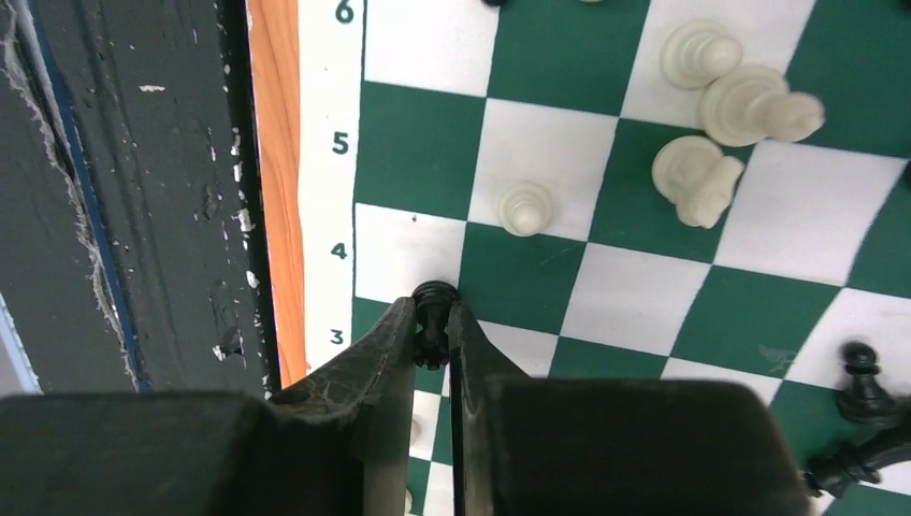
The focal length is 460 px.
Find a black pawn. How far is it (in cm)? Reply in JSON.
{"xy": [868, 407], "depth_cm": 13.9}
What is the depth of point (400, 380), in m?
0.100
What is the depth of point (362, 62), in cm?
13.2
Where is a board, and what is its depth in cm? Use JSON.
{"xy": [470, 97], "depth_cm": 13.0}
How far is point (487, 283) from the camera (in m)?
0.154
